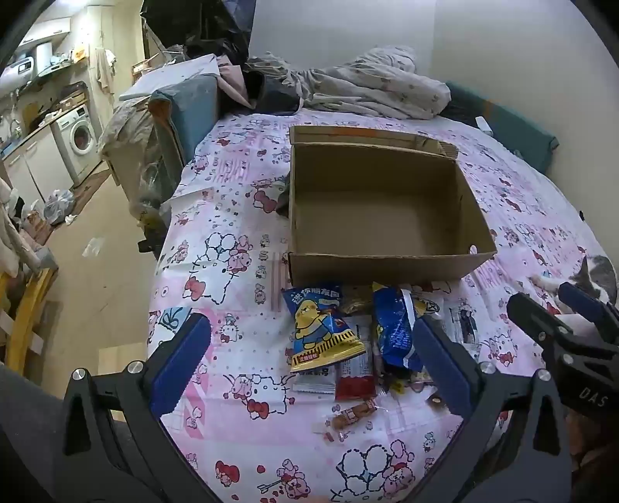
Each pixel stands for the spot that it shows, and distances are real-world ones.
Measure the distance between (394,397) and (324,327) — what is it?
4.58 inches

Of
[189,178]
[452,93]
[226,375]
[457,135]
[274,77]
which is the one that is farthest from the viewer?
[452,93]

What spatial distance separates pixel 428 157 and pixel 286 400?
40.0 centimetres

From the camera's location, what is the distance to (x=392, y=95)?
2.969 feet

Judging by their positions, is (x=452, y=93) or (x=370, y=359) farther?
(x=452, y=93)

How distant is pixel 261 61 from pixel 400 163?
102.4 centimetres

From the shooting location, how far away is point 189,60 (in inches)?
28.70

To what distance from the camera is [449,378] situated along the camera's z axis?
0.218 feet

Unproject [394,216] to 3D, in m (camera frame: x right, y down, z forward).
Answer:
(0.146, -0.056, 0.397)

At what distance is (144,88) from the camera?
1.918ft

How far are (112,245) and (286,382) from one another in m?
1.33

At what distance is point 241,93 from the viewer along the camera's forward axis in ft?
2.82

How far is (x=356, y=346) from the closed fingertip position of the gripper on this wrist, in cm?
11.2

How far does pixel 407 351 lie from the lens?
203mm

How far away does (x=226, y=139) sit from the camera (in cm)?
63.7

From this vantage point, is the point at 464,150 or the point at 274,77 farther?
the point at 274,77

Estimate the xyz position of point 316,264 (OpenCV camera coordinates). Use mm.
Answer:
(6, 18, 262)

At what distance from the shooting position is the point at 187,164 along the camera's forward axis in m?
0.52

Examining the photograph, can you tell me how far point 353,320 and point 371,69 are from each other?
1116 millimetres

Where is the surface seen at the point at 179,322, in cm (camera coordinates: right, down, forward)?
(-17.4, 9.8, 26.9)

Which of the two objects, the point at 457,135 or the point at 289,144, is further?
the point at 457,135

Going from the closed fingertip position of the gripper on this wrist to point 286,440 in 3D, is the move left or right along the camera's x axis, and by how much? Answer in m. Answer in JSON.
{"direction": "left", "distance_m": 0.024}

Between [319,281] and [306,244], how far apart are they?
77 mm

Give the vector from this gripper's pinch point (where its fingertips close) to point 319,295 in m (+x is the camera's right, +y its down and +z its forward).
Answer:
(0.010, 0.020, 0.141)

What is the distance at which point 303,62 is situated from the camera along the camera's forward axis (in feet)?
4.34

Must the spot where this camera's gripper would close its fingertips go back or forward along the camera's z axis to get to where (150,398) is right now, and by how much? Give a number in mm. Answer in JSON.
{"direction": "back", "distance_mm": 79}

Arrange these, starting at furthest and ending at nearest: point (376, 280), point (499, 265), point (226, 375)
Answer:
1. point (499, 265)
2. point (376, 280)
3. point (226, 375)
